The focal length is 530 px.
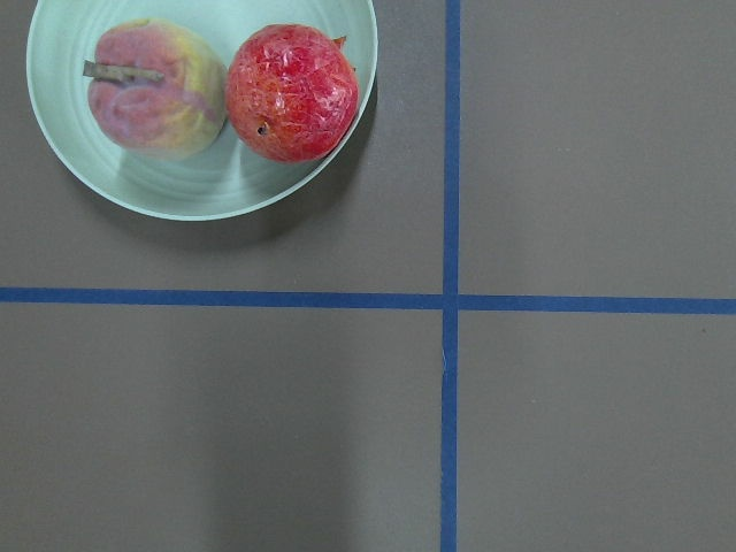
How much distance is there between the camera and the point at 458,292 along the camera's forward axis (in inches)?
13.84

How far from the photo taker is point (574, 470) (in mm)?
341

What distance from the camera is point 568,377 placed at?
346 mm

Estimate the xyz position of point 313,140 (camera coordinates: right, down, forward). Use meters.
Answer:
(-0.030, -0.072, 0.286)

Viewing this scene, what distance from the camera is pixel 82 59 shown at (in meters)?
0.347

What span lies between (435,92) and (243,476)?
0.938ft

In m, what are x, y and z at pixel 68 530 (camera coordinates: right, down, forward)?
(-0.196, 0.168, 0.345)

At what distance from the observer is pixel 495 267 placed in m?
0.352

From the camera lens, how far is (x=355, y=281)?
35.4 cm

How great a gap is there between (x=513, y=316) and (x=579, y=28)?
0.203 m

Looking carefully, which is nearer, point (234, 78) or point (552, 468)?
point (234, 78)

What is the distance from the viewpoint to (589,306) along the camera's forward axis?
349 millimetres

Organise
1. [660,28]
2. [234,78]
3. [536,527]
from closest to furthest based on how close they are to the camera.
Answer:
[234,78], [536,527], [660,28]

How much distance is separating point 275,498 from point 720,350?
0.305m

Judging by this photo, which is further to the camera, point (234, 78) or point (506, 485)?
point (506, 485)

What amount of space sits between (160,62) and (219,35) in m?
0.091

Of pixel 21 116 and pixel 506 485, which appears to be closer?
pixel 506 485

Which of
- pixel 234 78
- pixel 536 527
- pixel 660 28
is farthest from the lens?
pixel 660 28

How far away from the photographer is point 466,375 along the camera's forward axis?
0.347 metres

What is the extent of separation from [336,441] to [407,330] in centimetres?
8.6

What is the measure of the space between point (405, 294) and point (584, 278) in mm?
119

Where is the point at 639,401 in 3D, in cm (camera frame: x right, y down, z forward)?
(17.6, 8.3, 34.4)

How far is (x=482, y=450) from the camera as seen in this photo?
343 mm
